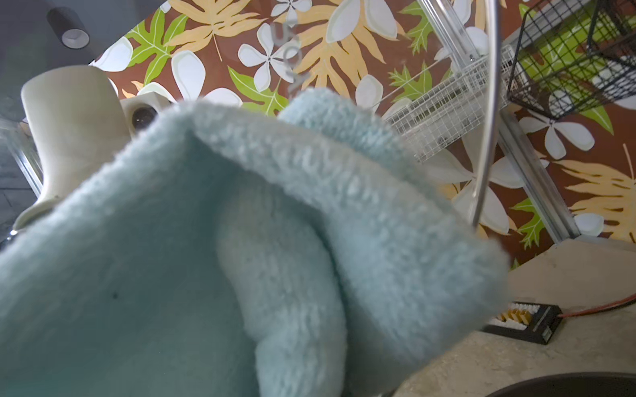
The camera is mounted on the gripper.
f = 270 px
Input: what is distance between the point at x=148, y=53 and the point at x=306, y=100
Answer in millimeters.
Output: approx 813 mm
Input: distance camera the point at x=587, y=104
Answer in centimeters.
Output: The point at x=587, y=104 sits about 48.0 cm away.
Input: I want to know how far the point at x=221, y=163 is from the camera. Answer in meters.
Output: Maybe 0.059 m.
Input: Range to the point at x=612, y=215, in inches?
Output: That's 21.5 in.
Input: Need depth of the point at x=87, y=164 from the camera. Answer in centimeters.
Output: The point at x=87, y=164 sits about 11.2 cm away.
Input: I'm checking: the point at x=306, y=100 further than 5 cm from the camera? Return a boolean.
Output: true
